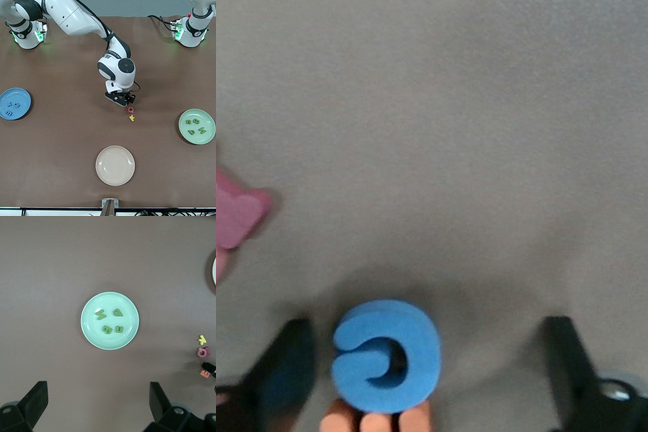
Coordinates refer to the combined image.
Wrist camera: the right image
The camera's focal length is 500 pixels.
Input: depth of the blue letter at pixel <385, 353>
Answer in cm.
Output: 13.9 centimetres
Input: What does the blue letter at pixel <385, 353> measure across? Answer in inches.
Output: 1.2 inches
